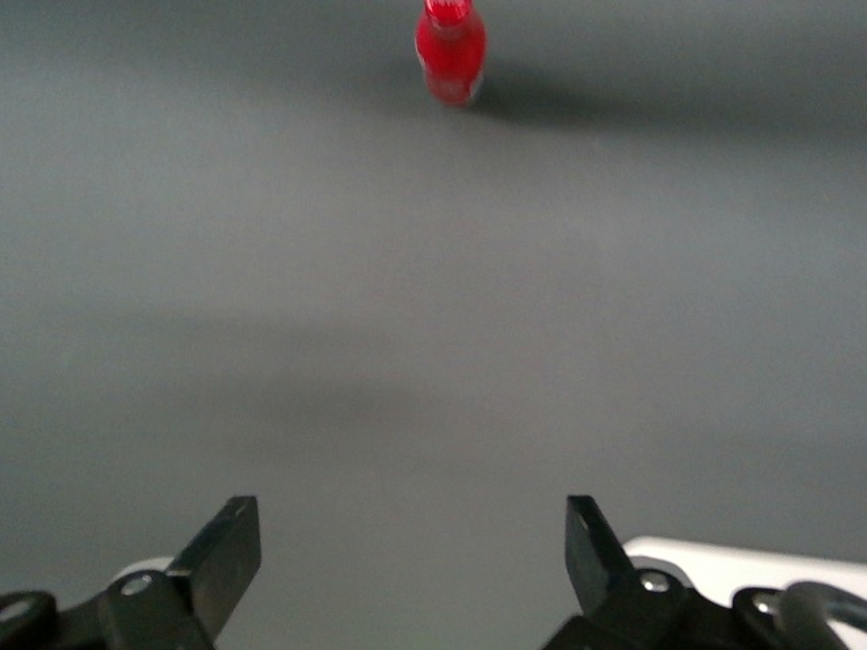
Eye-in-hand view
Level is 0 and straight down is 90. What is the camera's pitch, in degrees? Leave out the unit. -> 79
